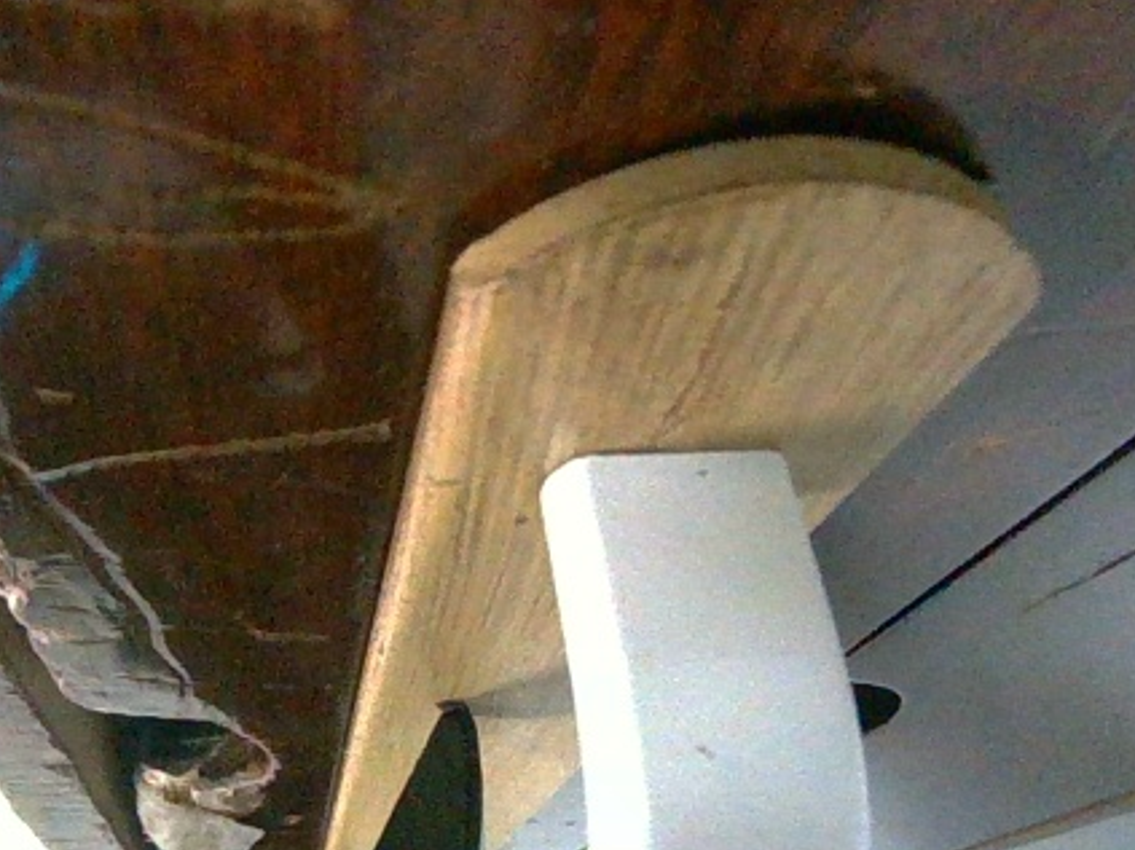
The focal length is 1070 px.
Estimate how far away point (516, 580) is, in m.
0.074
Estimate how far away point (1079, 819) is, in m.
0.230
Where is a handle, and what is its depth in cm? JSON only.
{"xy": [696, 738], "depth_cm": 5.6}
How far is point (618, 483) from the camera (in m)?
0.060
